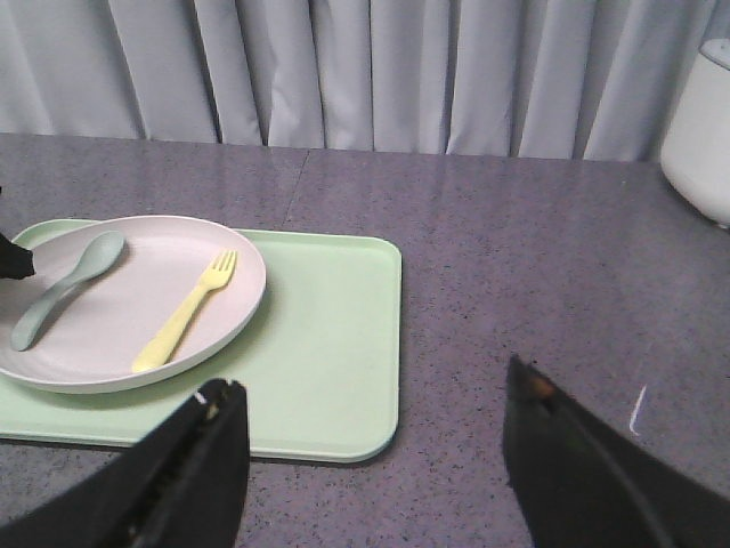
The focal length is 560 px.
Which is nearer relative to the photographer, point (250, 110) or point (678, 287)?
point (678, 287)

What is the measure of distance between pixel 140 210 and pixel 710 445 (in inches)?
22.62

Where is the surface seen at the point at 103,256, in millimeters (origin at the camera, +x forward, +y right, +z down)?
(522, -239, -4)

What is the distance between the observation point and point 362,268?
1.777 ft

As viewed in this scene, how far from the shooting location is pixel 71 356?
0.429 meters

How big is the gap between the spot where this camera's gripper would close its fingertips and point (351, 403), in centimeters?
29.2

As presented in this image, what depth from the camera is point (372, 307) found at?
49.1 cm

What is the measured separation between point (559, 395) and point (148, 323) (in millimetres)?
422

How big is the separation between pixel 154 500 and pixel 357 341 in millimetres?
384

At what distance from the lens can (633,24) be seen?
669 mm

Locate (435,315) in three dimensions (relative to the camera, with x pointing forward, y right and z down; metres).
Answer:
(0.489, 0.064, 0.048)

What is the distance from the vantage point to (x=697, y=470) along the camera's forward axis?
365mm

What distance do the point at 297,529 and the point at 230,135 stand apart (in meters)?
0.598

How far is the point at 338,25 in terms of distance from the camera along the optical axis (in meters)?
0.714

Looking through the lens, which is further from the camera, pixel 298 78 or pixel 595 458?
pixel 298 78

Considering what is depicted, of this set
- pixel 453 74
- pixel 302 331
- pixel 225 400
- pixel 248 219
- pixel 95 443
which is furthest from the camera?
pixel 453 74

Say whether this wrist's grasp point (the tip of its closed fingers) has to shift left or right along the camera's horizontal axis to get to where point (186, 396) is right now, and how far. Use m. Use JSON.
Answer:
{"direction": "left", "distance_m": 0.128}

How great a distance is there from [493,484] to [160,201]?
48.3 centimetres

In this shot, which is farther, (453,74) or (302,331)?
(453,74)

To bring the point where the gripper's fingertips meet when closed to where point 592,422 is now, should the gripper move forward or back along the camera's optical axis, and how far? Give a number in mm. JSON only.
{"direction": "back", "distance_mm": 28}

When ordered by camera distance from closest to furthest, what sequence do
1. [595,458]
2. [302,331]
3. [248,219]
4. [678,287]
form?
[595,458] < [302,331] < [678,287] < [248,219]

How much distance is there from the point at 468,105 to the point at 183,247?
0.417m

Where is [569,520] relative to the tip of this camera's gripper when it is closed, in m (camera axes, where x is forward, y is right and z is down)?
(-0.032, 0.028, 0.007)

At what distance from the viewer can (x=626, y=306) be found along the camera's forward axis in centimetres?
50.9

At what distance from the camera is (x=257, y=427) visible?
1.251 feet

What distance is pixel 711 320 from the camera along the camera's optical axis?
19.45 inches

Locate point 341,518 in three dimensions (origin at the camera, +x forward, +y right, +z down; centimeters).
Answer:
(33.1, -1.2, 15.1)
